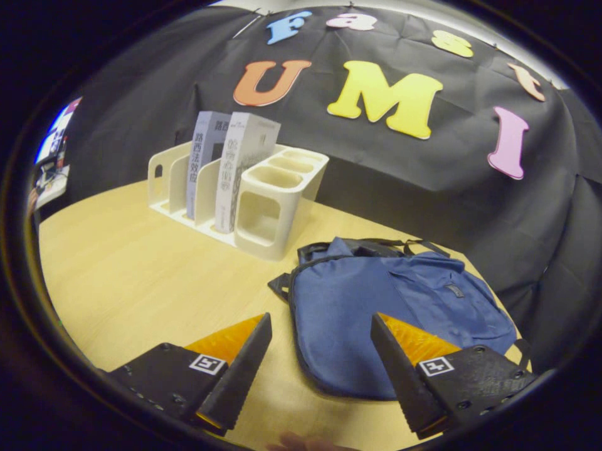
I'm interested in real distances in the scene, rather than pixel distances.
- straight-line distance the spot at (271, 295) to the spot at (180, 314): 0.126 meters
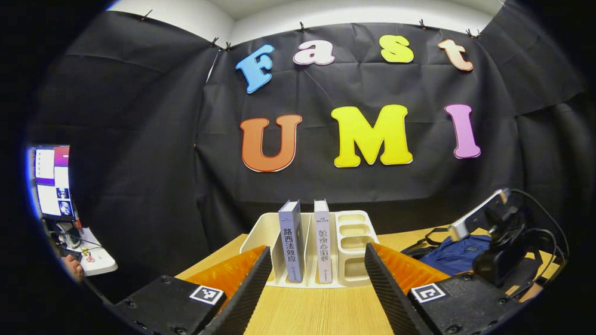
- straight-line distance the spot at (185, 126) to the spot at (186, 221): 0.537 meters
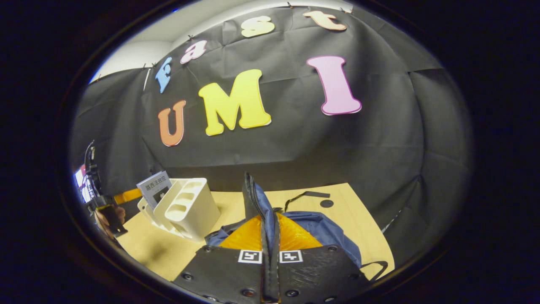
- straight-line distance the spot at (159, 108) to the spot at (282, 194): 1.076 meters
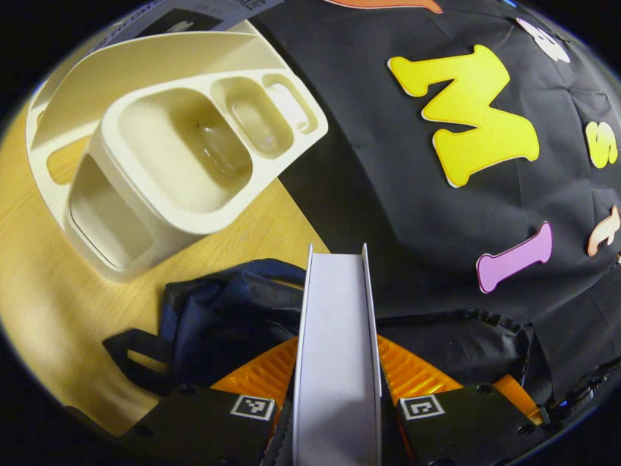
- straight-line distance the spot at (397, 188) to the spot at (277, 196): 0.252 meters
